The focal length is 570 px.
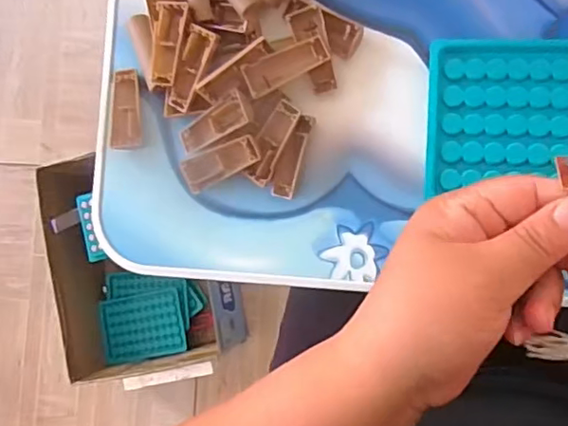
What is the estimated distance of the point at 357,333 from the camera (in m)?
0.240

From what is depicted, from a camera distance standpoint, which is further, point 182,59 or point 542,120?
point 182,59

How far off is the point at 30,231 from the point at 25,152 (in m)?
0.135

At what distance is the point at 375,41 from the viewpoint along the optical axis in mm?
326

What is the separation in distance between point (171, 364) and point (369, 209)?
53.7 centimetres

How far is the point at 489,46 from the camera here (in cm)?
30.4

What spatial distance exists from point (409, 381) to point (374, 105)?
16.5cm

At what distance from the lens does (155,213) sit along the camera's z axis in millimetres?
361

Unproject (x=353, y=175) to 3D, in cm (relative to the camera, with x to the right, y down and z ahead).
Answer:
(4.1, -2.3, 33.2)

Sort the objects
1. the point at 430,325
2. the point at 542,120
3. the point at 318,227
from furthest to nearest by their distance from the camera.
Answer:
the point at 318,227 → the point at 542,120 → the point at 430,325

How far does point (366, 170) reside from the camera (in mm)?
330

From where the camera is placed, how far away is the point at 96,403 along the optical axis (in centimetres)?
94.0

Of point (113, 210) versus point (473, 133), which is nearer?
point (473, 133)

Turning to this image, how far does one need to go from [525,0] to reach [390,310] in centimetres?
20.2

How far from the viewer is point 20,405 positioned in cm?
97.0

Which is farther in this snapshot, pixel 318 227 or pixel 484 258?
pixel 318 227

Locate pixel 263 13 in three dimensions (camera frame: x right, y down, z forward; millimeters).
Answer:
(-12, -121, 342)

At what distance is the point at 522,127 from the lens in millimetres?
301

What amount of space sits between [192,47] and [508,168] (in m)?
0.194

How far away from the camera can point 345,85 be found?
0.332 m

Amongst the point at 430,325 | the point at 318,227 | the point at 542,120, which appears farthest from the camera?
the point at 318,227

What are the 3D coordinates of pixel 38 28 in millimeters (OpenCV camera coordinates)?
(-418, -315, 988)

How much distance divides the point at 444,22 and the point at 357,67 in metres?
0.056
